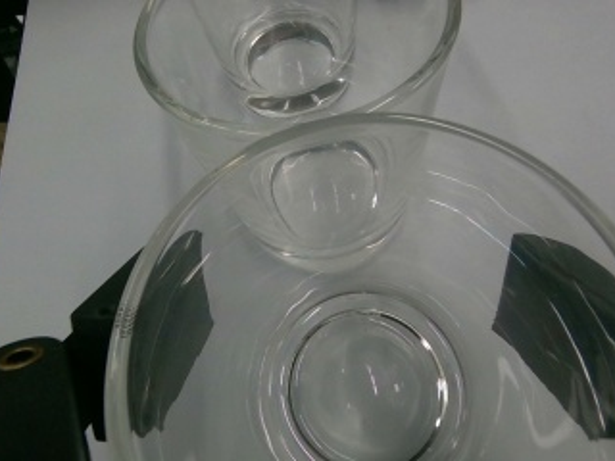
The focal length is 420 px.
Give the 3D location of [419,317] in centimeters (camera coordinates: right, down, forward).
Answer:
(3.5, 2.7, 12.9)

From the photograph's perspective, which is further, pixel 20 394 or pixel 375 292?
pixel 375 292

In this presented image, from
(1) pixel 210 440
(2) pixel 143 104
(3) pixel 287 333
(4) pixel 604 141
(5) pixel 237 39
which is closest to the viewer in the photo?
(1) pixel 210 440

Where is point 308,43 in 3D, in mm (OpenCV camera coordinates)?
(1, -89, 198)

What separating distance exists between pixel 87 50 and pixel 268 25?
0.370ft

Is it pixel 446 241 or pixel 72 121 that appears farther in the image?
pixel 72 121

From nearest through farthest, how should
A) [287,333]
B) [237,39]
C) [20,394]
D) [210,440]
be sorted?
[20,394], [210,440], [287,333], [237,39]

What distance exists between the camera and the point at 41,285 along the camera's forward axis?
0.556 feet

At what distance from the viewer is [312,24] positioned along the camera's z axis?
19.9 cm

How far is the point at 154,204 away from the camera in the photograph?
180 mm

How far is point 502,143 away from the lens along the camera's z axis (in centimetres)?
16.6

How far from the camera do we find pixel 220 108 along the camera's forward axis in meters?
0.19

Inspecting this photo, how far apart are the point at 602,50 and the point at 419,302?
0.15 metres

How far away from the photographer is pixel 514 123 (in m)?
0.17

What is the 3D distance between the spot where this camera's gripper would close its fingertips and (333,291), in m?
0.03

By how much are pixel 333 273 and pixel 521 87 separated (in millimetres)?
121

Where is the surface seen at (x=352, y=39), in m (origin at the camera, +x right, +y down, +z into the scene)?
(0.022, -0.092, 0.200)

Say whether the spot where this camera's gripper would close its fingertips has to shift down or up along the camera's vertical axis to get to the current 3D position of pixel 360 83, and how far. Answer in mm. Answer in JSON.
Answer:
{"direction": "up", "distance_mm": 75}

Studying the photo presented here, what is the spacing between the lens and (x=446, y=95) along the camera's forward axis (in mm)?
184

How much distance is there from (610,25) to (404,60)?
0.316 ft

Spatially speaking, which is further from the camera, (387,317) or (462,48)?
(462,48)

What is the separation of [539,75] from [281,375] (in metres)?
0.17

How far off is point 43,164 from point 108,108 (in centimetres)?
4.1

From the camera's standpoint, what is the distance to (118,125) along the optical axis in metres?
0.20

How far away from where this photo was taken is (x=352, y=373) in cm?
12.1

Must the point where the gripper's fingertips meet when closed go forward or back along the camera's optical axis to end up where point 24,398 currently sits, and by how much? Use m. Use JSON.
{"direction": "back", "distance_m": 0.057}

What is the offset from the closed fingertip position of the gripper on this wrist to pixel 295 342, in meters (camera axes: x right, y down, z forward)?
(-0.016, 0.029, 0.019)
